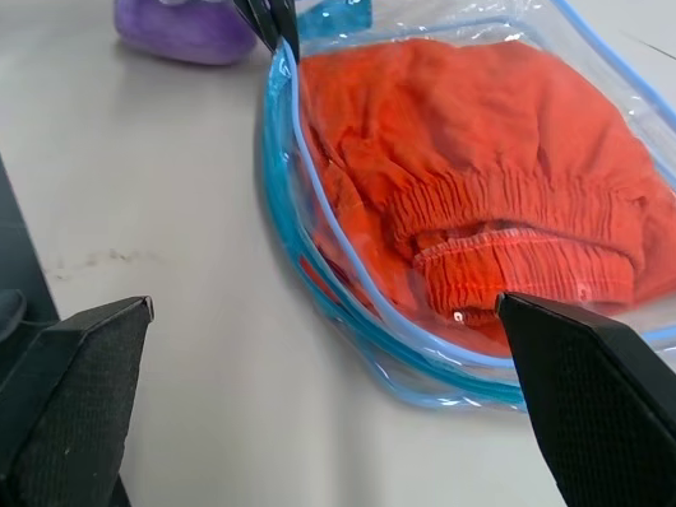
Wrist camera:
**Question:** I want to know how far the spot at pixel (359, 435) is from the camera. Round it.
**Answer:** 0.20 metres.

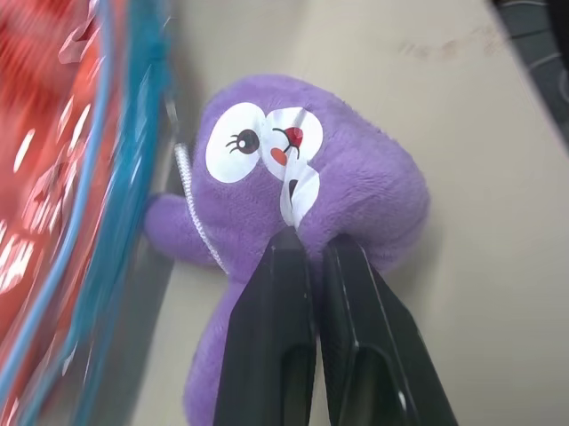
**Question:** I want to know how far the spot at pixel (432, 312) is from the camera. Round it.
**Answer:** 0.12 metres.

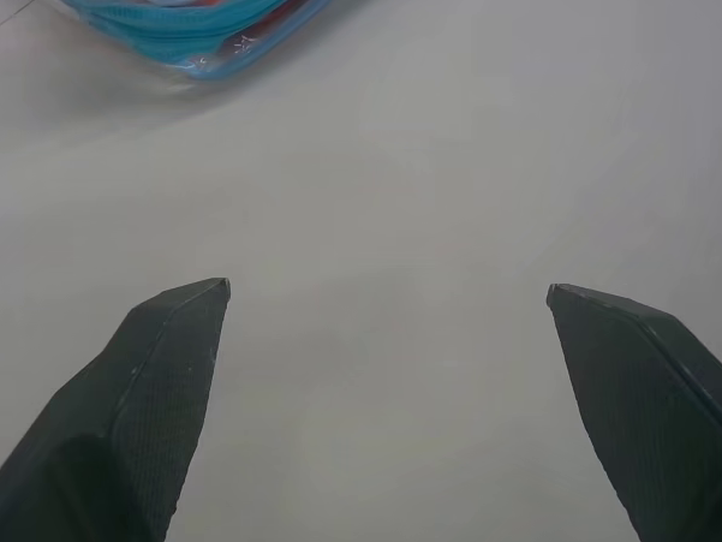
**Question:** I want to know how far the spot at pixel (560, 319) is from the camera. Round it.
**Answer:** 0.09 metres.

